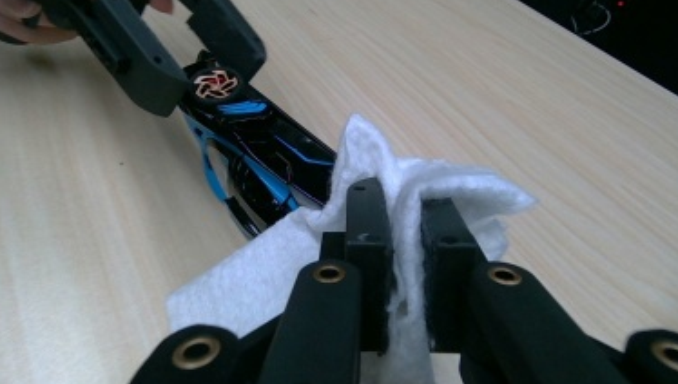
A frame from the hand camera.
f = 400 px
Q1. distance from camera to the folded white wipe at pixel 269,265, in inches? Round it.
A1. Approx. 4 in.

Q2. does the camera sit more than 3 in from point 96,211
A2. Yes.

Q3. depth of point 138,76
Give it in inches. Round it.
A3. Approx. 6 in.

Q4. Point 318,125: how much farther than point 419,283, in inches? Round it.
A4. Approx. 7 in.

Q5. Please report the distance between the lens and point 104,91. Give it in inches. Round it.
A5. Approx. 9 in.

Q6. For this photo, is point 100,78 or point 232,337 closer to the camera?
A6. Point 232,337.

